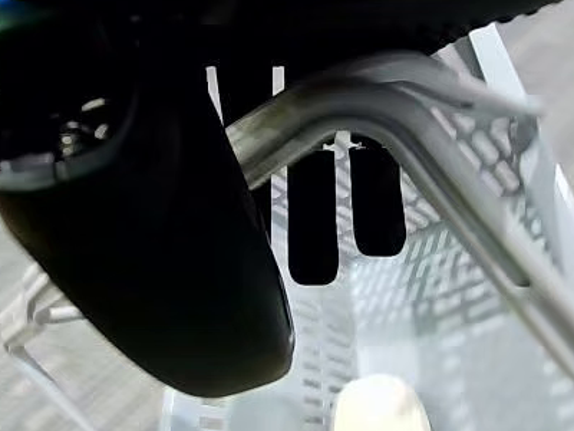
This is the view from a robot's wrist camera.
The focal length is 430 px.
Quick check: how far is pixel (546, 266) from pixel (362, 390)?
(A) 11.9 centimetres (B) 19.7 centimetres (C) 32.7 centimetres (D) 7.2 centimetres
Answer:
B
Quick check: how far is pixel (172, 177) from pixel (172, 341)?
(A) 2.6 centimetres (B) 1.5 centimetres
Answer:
A
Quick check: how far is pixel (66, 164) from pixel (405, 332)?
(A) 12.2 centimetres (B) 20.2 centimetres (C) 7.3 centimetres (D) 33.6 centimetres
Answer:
D
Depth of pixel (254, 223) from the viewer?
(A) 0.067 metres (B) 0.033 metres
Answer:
A
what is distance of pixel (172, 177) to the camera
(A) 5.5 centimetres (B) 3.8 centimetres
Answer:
A
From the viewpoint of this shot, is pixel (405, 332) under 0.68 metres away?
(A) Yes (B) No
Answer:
A
